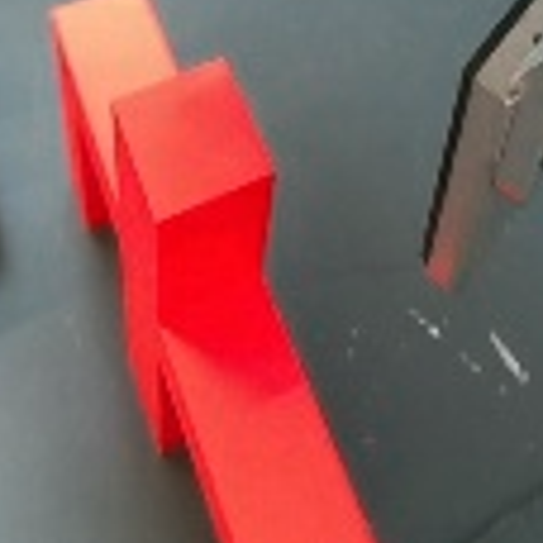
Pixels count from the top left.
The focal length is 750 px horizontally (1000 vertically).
**Question:** Can you tell if point [340, 378] is closer to the camera than point [192, 340]?
**Answer:** no

**Question:** Can you tell if point [540, 92] is closer to the camera than point [88, 235]?
**Answer:** yes

**Question:** Can you tell if point [278, 102] is closer to the camera than point [83, 421]?
**Answer:** no

**Question:** Say the depth of point [383, 440]. In mm, please. Answer in a sentence.
**Answer:** It's 258 mm away.

**Question:** What's the spatial distance between point [383, 440] and point [88, 235] in mm? Tell me briefly.
**Answer:** About 121 mm, straight-line.

**Question:** distance between point [278, 102] and point [340, 378] in mm? Tell me briefly.
**Answer:** About 99 mm, straight-line.

**Question:** Measure how far point [192, 340] and point [83, 421] are from each other. In mm, please. Tell me briefly.
**Answer:** roughly 76 mm

